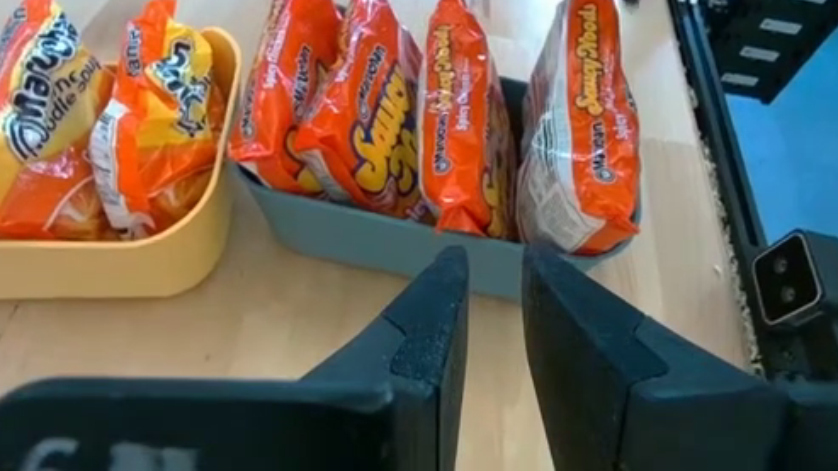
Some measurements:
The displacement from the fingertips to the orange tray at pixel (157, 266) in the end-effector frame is 0.140 m to the left, 0.071 m down and 0.123 m forward.
